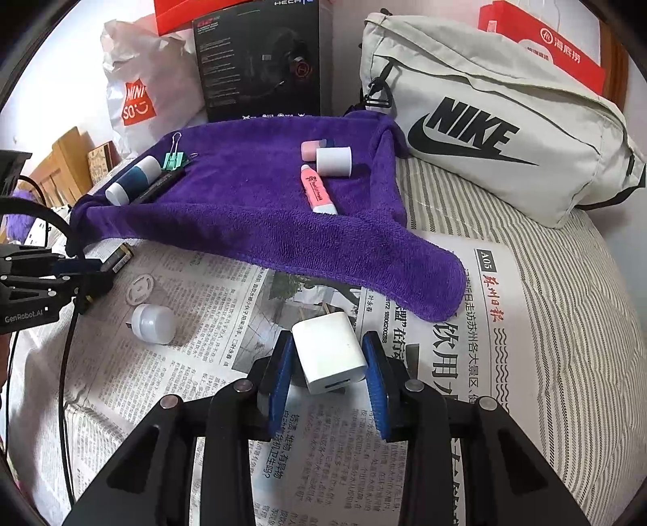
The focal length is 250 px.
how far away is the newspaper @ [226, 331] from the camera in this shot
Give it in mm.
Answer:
Around 131 mm.
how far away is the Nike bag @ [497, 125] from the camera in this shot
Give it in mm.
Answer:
Around 164 mm.
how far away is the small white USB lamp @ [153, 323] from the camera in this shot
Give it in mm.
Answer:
Around 112 mm.
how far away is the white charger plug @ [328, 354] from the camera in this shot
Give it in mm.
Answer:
Around 100 mm.
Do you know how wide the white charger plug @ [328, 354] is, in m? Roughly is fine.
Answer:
0.03 m
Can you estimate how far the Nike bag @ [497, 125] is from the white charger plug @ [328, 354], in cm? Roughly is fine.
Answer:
About 25 cm, straight-line.
